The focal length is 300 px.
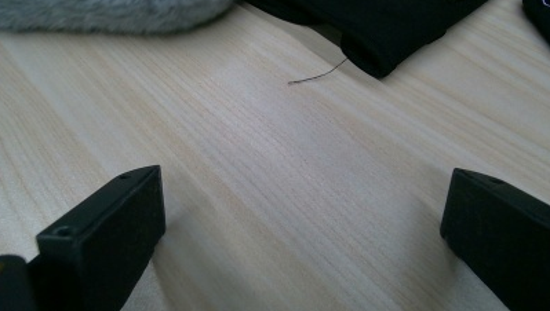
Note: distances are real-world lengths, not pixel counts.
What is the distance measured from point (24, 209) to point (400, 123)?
140 millimetres

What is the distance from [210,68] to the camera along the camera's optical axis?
13.0 cm

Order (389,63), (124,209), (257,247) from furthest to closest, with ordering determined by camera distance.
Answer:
(389,63), (257,247), (124,209)

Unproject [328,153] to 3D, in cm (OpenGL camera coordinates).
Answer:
(2.0, 0.1, -11.2)

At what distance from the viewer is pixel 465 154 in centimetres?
11.2

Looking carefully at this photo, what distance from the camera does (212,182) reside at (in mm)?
106

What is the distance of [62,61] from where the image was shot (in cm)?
13.2

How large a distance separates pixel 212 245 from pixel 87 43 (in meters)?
0.113

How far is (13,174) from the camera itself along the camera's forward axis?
107mm

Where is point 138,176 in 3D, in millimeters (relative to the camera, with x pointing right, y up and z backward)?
(-34, -5, -73)

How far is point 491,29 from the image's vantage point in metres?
0.144

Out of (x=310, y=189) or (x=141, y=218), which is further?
(x=310, y=189)

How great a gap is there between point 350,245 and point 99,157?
9.5 centimetres

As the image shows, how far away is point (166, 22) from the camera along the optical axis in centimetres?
13.3

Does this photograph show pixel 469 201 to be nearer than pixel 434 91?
Yes

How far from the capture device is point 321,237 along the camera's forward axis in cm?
9.8

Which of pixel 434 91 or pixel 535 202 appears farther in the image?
pixel 434 91

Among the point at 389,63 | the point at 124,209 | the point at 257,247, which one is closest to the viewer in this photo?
the point at 124,209

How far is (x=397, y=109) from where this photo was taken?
0.121 meters

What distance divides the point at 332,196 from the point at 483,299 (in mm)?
53

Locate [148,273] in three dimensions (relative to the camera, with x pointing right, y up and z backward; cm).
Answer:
(-3.9, -3.6, -9.2)

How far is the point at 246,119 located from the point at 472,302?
9.6cm

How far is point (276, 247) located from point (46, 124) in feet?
0.334
